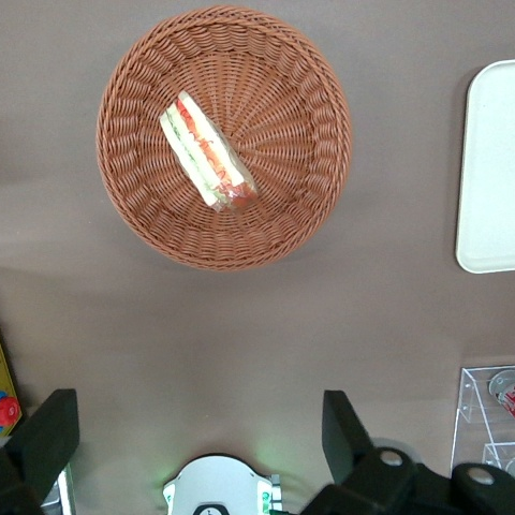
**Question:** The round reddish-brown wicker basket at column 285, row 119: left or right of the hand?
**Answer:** right

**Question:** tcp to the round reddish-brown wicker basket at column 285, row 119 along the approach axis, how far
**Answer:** ~0.370 metres

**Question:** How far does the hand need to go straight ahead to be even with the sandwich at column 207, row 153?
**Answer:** ~0.296 metres

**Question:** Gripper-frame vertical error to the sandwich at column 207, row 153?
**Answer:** 0.119 metres up

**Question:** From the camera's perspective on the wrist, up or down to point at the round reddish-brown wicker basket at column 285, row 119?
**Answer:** up

